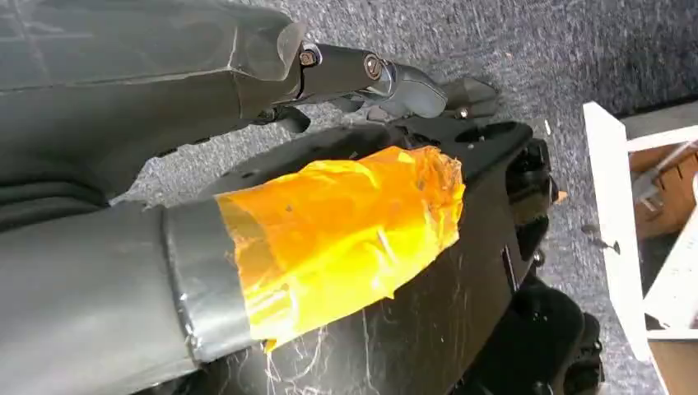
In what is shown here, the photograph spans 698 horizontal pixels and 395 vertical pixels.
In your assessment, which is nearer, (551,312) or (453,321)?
(453,321)

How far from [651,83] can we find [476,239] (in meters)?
0.49

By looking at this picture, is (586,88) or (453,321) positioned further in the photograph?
(586,88)

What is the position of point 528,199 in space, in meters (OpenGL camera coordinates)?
(0.109, 0.000, -0.220)

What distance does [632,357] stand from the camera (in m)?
0.68

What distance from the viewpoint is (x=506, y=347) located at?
27.8 cm

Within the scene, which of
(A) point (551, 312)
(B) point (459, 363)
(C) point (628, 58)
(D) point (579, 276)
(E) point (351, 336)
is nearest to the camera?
(E) point (351, 336)

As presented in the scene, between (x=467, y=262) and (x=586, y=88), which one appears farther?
(x=586, y=88)

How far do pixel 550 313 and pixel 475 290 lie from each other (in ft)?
0.56

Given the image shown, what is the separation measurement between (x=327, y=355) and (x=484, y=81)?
1.745ft

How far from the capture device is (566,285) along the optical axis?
665 millimetres

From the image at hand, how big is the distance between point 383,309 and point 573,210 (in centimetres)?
57.9

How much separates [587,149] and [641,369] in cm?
49.0

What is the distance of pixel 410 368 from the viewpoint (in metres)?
0.15

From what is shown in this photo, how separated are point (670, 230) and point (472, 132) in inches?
17.73

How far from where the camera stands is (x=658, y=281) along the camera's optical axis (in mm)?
481

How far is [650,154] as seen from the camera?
1.629 ft

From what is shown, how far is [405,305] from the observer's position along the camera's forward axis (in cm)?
15.0

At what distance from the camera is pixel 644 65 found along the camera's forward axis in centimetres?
47.4

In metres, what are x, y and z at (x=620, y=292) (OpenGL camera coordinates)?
(0.436, -0.154, -0.573)

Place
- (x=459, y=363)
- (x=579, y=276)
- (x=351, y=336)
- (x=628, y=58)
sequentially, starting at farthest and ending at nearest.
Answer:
1. (x=579, y=276)
2. (x=628, y=58)
3. (x=459, y=363)
4. (x=351, y=336)

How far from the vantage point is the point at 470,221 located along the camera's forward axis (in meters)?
0.18

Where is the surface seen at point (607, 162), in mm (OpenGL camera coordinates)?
(347, 50, -480)
